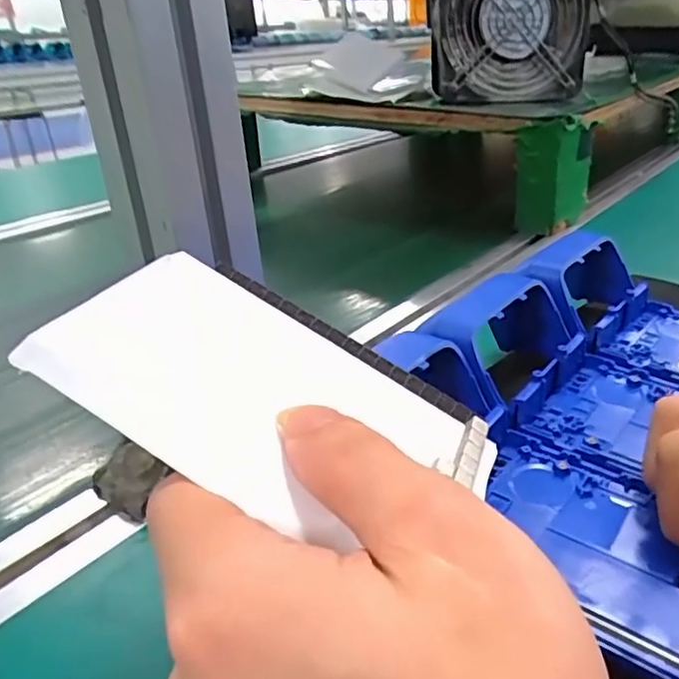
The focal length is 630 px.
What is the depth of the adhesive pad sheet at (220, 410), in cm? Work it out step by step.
Edges: (119, 282), (482, 495)
Physical span ≈ 12.0 cm
Span in the image = sqrt((482 - 119)^2 + (495 - 282)^2) = 421 px
Distance from the camera = focal length * physical span / span in the image = 630 * 12.0 / 421 = 18.0 cm
